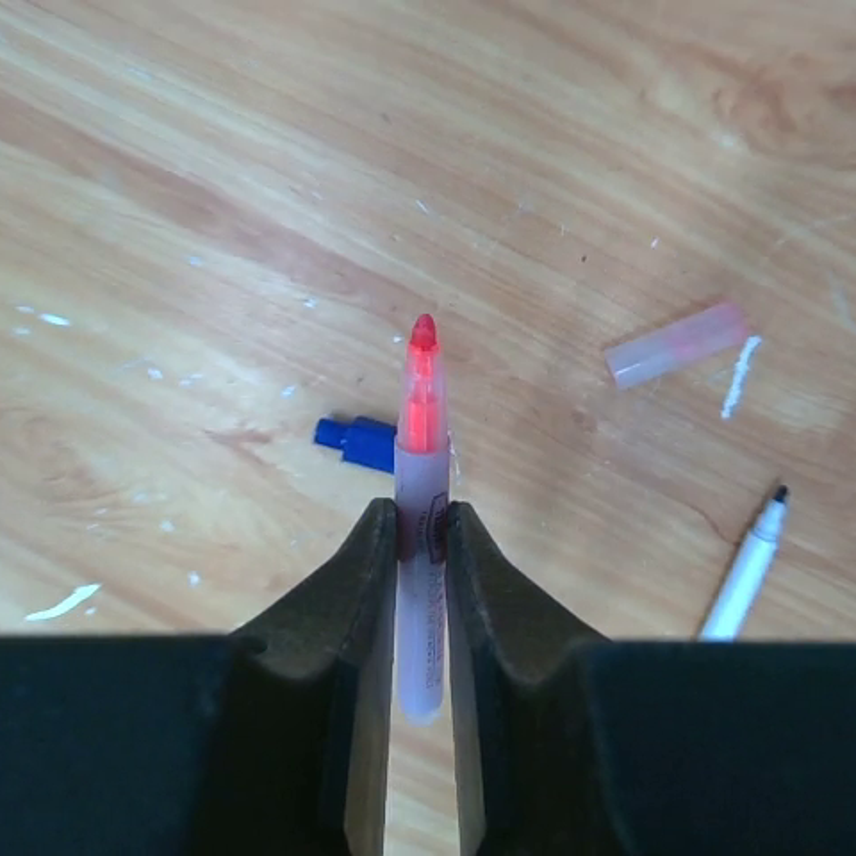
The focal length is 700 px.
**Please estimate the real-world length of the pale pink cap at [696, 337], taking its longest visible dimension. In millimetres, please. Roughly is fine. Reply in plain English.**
The maximum extent of the pale pink cap at [696, 337] is roughly 40 millimetres.

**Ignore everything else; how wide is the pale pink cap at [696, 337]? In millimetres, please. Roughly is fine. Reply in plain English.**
A grasp on the pale pink cap at [696, 337] requires a jaw opening of about 12 millimetres.

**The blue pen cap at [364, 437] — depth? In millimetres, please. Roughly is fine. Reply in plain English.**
The blue pen cap at [364, 437] sits 215 millimetres from the camera.

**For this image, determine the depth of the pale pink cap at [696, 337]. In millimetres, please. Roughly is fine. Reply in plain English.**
The distance from the camera to the pale pink cap at [696, 337] is 198 millimetres.

